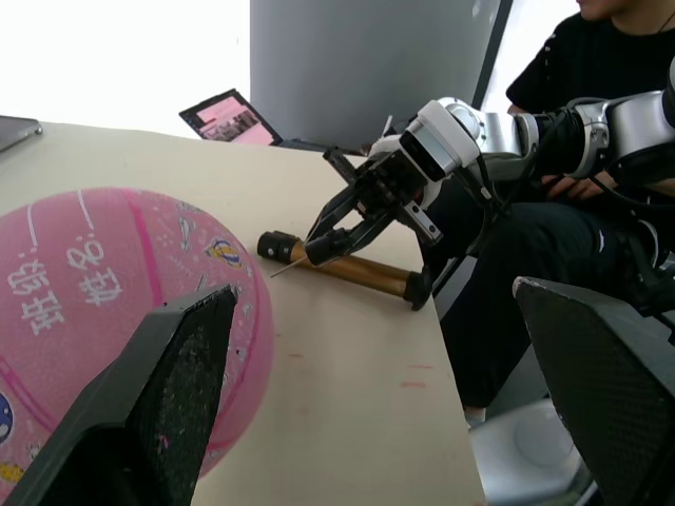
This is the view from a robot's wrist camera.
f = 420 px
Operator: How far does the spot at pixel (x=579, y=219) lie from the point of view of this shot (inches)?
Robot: Close to 33.9 inches.
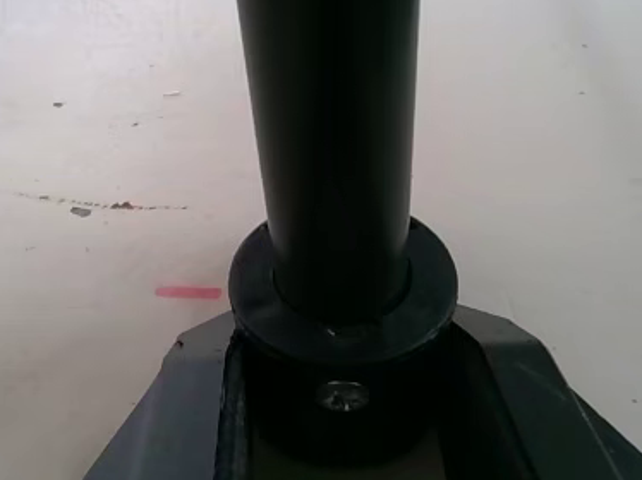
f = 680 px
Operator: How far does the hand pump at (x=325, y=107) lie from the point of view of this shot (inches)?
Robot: Close to 2.5 inches.
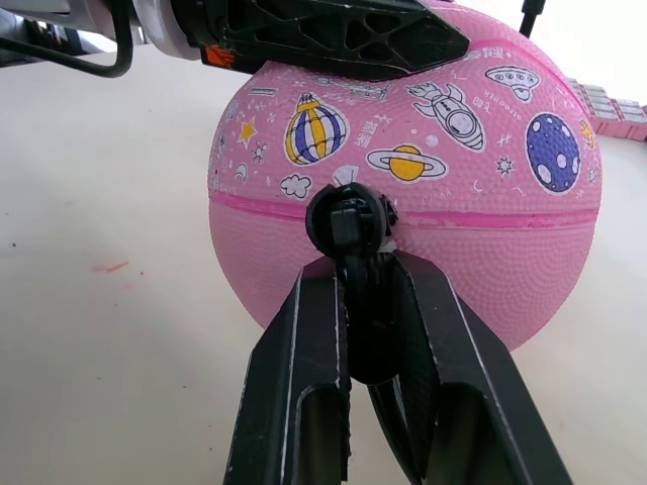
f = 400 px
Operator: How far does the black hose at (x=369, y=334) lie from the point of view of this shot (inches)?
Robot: Close to 3.4 inches.
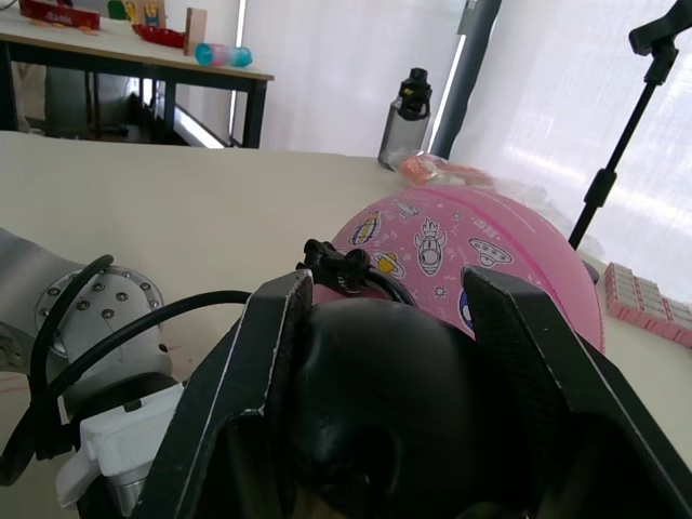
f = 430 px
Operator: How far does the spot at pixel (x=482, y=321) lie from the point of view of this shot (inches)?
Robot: Close to 3.3 inches.
